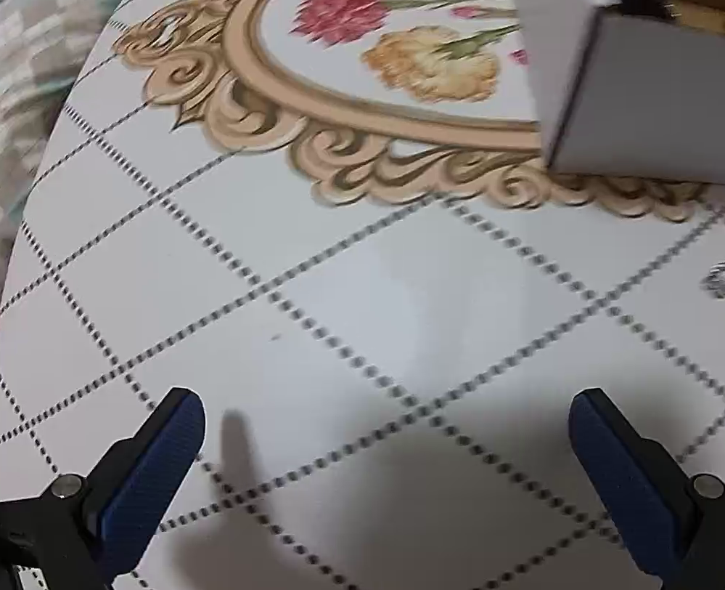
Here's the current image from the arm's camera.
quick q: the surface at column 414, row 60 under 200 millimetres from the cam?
Yes.
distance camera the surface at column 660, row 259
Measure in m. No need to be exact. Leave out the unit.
0.12
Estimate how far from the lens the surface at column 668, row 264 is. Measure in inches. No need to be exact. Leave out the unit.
5
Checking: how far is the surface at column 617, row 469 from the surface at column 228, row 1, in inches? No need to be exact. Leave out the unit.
10
